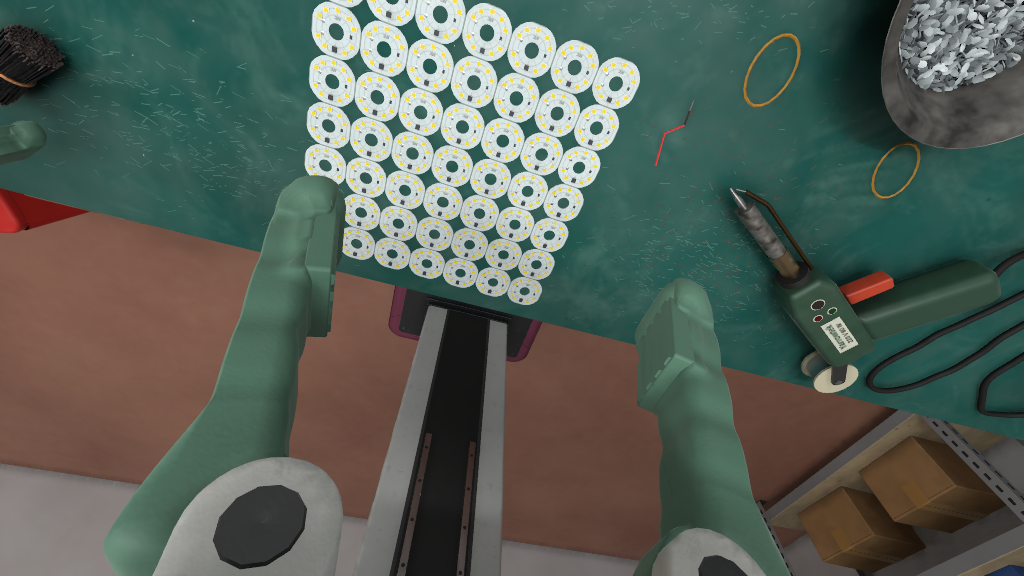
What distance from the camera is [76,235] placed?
120.5cm

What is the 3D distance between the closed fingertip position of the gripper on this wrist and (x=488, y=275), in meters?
0.242

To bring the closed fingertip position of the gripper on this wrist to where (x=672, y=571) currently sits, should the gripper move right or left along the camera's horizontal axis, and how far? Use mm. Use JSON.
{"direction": "right", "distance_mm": 25}

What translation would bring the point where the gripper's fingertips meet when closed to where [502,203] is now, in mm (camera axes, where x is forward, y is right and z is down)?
(202, -6, -62)

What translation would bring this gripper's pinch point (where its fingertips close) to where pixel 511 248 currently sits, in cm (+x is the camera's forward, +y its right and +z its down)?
(22.5, 0.2, -2.8)

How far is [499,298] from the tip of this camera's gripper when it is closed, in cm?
25.8

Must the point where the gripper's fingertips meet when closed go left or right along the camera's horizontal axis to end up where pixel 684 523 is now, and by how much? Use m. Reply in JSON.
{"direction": "right", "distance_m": 0.034}

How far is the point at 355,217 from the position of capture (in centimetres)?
34.4

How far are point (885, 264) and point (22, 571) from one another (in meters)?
2.834

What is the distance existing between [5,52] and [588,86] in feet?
1.206

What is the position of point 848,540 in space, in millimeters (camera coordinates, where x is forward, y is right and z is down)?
(1664, 1355, 1017)

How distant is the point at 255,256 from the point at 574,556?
87.68 inches

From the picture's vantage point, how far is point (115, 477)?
6.360 feet

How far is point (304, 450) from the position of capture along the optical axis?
1805 millimetres

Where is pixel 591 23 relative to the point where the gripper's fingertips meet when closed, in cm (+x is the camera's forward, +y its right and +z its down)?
(13.0, 5.3, -16.4)

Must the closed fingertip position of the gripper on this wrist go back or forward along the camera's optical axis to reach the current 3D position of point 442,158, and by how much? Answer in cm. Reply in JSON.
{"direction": "forward", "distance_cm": 18.0}

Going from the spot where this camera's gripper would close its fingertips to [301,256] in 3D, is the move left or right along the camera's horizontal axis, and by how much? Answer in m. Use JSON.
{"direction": "left", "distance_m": 0.045}

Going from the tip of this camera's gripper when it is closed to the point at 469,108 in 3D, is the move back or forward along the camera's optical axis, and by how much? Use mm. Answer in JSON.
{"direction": "forward", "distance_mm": 159}

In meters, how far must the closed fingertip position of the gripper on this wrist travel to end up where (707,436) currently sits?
0.075

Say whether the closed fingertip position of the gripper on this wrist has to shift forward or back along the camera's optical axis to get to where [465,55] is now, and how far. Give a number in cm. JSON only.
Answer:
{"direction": "forward", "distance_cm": 14.1}
